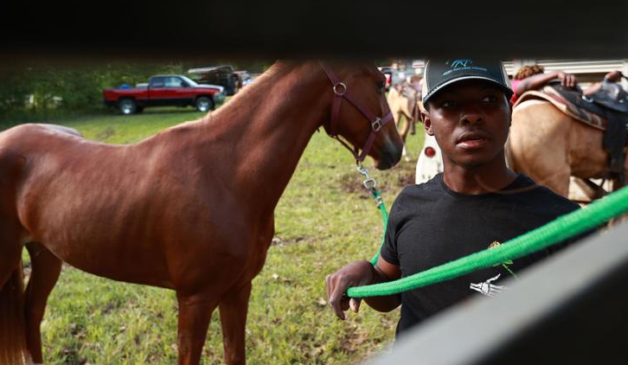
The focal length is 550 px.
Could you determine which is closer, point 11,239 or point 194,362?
point 194,362

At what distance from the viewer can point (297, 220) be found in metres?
6.62

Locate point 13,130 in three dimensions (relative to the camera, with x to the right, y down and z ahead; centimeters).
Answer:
(-172, -30, 308)

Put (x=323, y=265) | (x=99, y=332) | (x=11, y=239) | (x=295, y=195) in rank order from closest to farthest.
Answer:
1. (x=11, y=239)
2. (x=99, y=332)
3. (x=323, y=265)
4. (x=295, y=195)

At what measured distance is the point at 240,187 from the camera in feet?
8.38

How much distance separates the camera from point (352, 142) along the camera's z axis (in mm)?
2855

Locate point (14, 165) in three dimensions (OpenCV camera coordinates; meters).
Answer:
(-1.63, -0.09, 2.94)

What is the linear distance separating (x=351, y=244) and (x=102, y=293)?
8.06 feet

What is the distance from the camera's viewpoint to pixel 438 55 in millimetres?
274

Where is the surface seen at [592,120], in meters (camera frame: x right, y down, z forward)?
(2.35, -0.52, 4.69)

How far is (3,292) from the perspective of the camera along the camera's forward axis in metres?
3.14

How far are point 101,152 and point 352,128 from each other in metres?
1.31

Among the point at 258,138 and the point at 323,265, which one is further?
the point at 323,265

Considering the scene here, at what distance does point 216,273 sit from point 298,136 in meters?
0.75

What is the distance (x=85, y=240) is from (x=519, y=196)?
2.06m

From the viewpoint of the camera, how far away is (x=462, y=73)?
1477mm

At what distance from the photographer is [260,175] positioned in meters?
2.55

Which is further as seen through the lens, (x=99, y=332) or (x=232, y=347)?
(x=99, y=332)

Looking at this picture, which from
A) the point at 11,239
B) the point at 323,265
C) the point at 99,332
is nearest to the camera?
the point at 11,239

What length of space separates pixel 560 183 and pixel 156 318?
342 centimetres

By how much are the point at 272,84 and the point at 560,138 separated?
9.92 feet

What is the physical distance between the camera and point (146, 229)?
2.58 metres

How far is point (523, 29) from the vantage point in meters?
0.28
